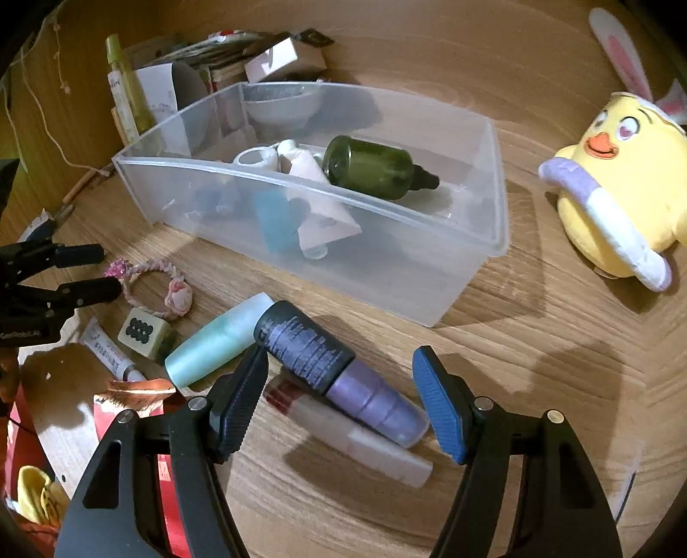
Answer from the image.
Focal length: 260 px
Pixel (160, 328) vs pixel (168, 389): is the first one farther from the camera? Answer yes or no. Yes
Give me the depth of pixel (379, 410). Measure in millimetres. 102 mm
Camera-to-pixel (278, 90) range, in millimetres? 207 mm
